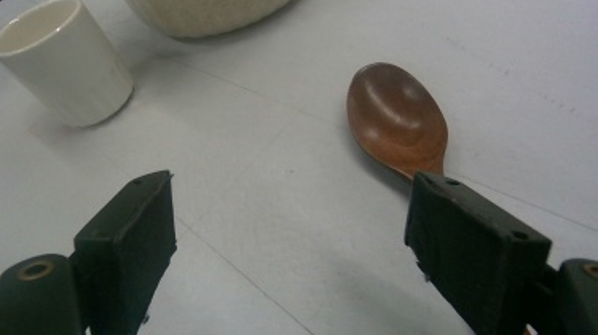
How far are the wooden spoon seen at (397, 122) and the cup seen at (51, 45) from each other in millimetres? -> 198 millimeters
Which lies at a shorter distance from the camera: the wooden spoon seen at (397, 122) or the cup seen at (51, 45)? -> the wooden spoon
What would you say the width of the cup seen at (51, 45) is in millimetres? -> 61 millimeters
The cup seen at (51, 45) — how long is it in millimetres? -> 89 millimeters
